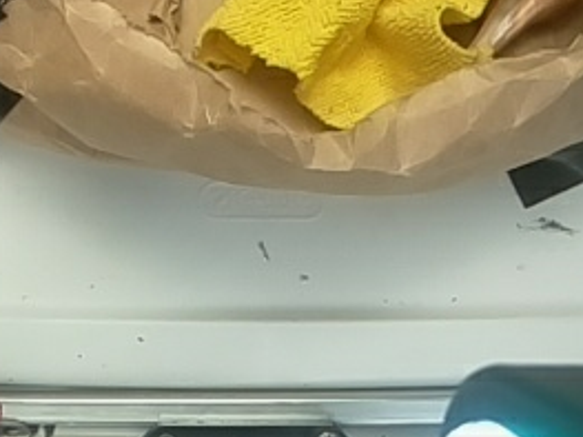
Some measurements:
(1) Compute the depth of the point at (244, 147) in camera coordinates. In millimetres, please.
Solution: About 190 mm
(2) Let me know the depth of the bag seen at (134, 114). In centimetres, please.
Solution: About 17.8 cm
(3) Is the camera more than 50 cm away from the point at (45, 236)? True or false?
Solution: False
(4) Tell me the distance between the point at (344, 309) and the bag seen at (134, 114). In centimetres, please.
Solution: About 14.6 cm
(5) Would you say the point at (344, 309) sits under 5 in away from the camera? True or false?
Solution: False
